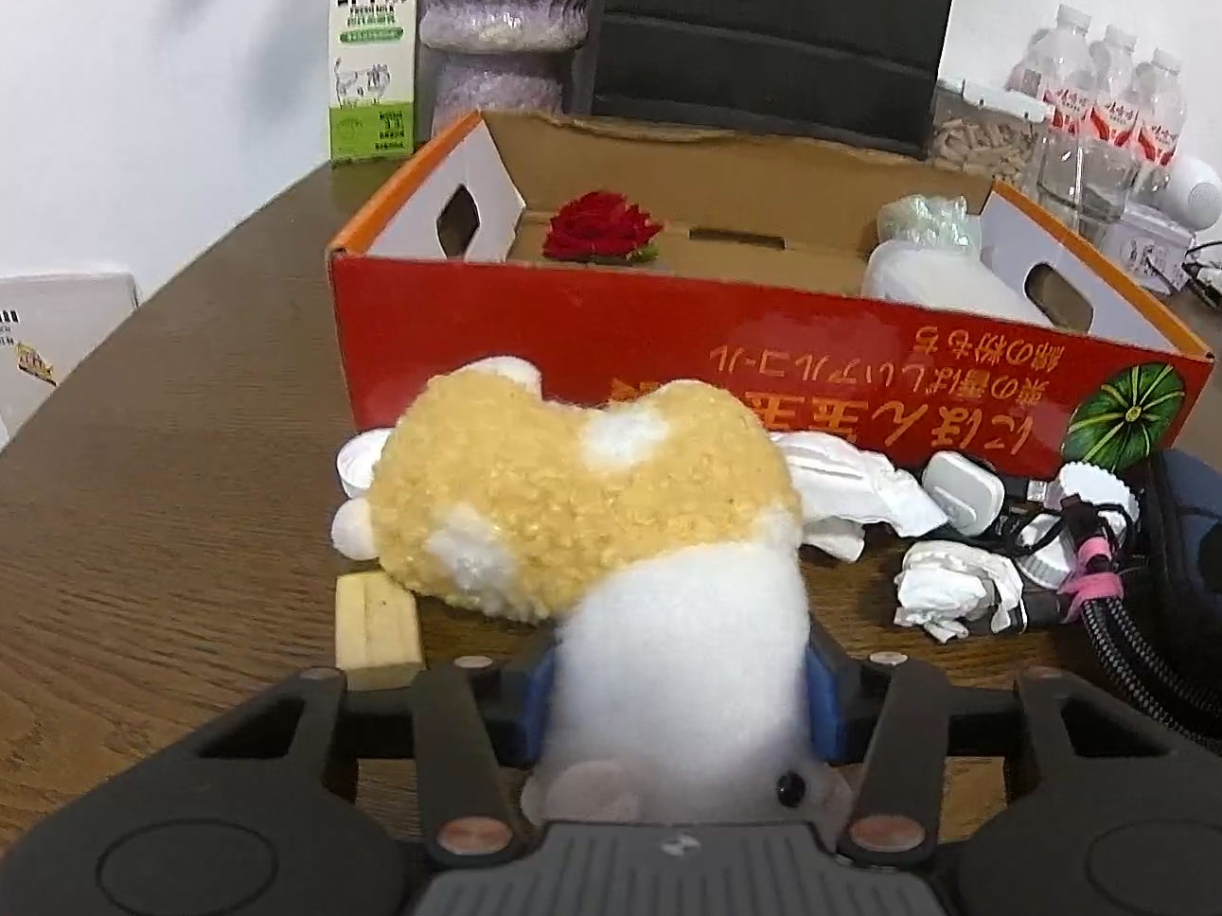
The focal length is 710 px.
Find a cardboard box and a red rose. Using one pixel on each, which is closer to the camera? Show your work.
Cardboard box: at (749, 302), depth ≈ 20.2 cm
Red rose: at (596, 225), depth ≈ 33.8 cm
Compare the depths: 20.2 < 33.8
Closer: cardboard box
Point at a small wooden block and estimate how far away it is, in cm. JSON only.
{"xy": [376, 609], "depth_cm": 16.2}
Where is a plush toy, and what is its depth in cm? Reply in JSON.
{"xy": [644, 524], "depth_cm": 13.6}
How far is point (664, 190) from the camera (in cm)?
40.2
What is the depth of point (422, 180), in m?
0.260
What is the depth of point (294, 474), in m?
0.215
